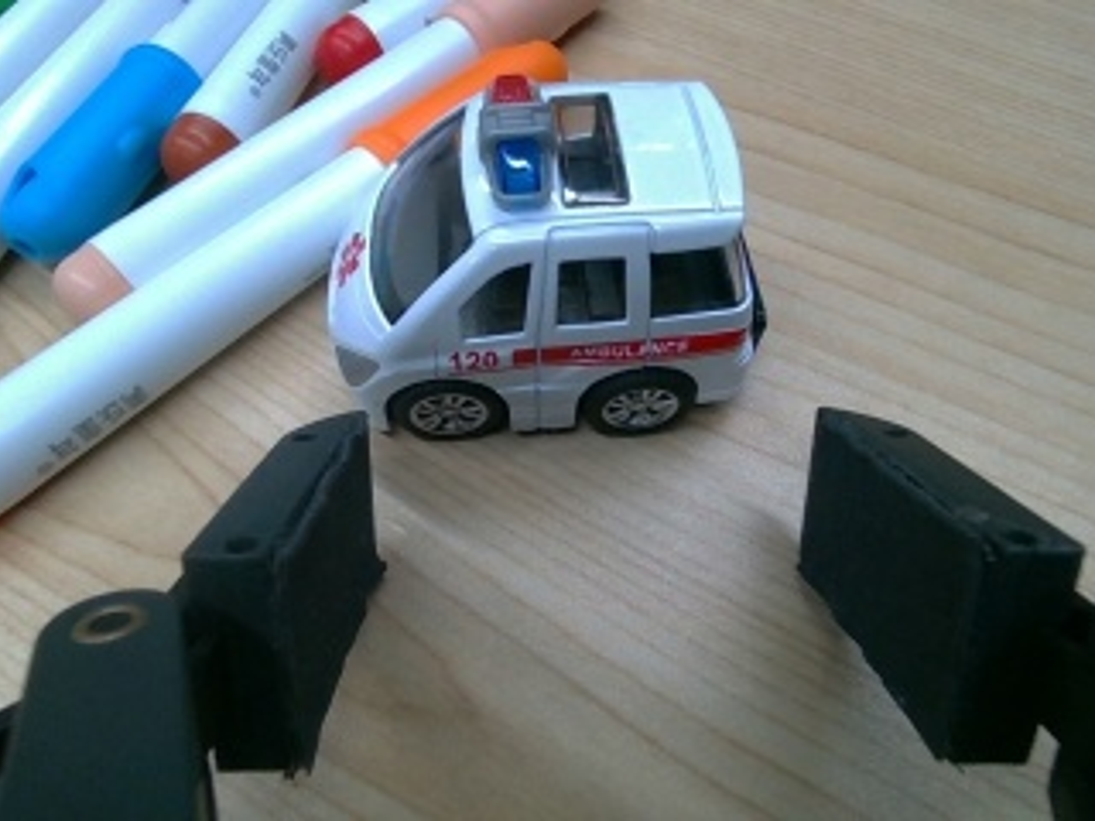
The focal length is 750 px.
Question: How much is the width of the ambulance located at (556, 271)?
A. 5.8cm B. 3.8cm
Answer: A

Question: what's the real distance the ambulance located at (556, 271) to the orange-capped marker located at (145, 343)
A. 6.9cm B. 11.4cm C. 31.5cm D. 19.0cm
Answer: A

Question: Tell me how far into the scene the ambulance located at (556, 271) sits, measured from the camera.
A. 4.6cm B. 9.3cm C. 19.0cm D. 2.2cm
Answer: B

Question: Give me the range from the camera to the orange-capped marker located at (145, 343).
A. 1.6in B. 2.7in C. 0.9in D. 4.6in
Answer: D

